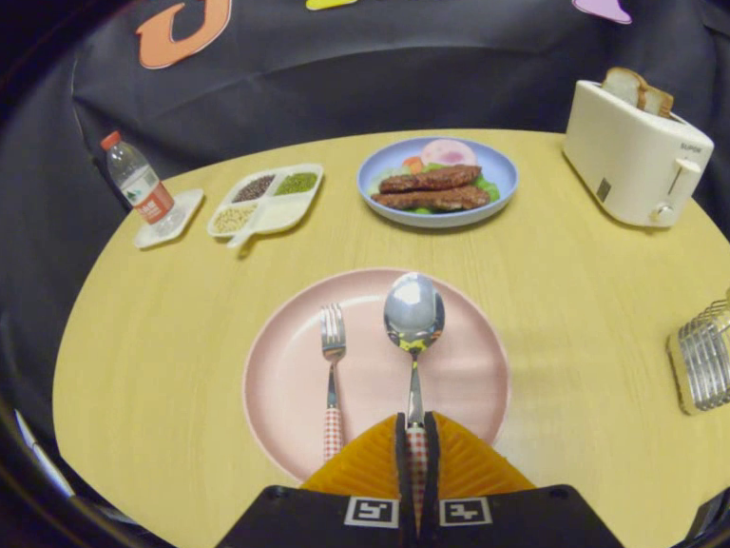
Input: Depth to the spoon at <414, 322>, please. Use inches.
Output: 6.8 in from the camera.
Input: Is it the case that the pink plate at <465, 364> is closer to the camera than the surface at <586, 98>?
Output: yes
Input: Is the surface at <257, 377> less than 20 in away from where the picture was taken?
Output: yes
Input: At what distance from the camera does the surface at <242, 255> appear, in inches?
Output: Estimated at 14.3 in.
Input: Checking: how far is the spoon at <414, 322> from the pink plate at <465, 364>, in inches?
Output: approx 3.1 in
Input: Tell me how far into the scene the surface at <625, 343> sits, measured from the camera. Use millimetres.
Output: 197 mm, roughly.
